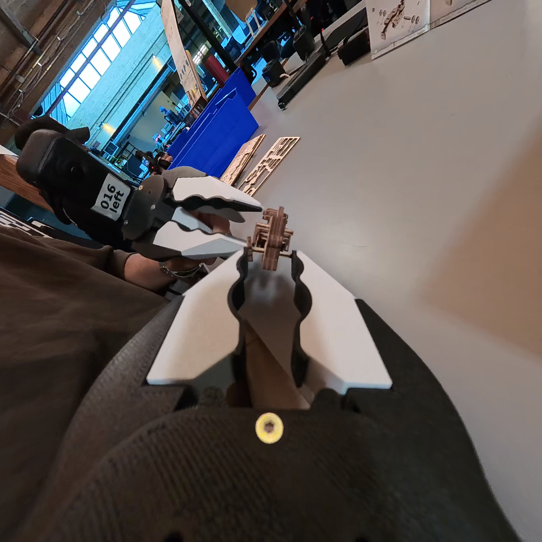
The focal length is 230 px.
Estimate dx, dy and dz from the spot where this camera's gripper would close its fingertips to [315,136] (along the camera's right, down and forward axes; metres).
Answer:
(0.072, -0.204, 0.216)

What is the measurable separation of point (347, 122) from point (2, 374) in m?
0.456

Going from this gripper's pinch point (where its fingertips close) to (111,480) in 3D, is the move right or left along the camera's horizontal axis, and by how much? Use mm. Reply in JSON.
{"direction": "left", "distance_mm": 30}

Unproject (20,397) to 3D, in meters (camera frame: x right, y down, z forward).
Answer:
(-0.192, 0.097, 0.174)

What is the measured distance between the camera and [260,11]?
2234 millimetres

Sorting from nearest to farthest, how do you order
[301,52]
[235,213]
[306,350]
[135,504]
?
1. [135,504]
2. [306,350]
3. [235,213]
4. [301,52]

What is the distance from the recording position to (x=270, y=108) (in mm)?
660

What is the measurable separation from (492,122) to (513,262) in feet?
0.410

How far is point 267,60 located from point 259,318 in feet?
2.972

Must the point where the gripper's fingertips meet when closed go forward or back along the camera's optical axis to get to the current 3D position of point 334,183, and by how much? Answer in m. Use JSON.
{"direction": "forward", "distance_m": 0.120}

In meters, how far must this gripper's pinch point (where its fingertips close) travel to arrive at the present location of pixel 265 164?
0.357

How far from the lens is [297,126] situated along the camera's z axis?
1.457 ft

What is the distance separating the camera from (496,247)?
0.133m

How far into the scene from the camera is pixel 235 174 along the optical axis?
0.522 meters

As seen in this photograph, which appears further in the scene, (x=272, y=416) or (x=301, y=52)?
(x=301, y=52)

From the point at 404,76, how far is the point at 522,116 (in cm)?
18.3

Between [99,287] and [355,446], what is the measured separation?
0.371 metres

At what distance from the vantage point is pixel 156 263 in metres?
0.363

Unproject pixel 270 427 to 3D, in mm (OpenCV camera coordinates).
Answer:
(0, 36, 52)

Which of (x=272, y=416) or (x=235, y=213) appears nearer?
(x=272, y=416)

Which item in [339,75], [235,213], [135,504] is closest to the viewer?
[135,504]

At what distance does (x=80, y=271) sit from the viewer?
1.018 feet

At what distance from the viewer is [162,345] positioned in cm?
7.2

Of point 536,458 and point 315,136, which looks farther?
point 315,136

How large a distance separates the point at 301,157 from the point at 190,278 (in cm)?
25.8

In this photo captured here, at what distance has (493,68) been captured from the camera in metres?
0.199

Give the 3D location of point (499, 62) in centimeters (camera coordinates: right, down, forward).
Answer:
(19.9, -18.1, 19.8)
